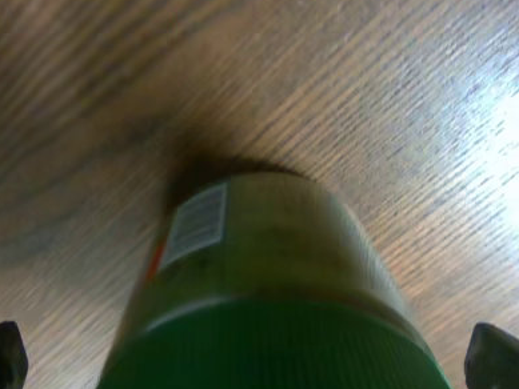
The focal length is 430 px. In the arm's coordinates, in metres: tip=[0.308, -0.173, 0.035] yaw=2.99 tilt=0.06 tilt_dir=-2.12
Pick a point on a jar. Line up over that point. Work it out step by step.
Jar: at (267, 295)
Where the gripper would land: (245, 248)
Offset right in the image ≈ 0.002 m
Offset up in the image ≈ 0.028 m (as if seen from straight overhead; perspective puts the point's pixel below the landing spot)
Image right, in the arm's axes = (cos(yaw), sin(yaw)) = (cos(2.99), sin(2.99)) = (-0.989, 0.151)
Image up, in the arm's axes = (-sin(yaw), cos(yaw)) = (-0.151, -0.989)
Move = offset right × image right + offset up × image up = 0.002 × (-0.989, 0.151) + 0.028 × (-0.151, -0.989) = (-0.006, -0.027) m
New position = tip + move = (0.308, -0.173) + (-0.006, -0.027) = (0.302, -0.200) m
Length of the move = √((-0.006)² + (-0.027)²) = 0.028 m
Lined up to begin with (within 0.02 m)? 0.028 ≥ 0.02, so no
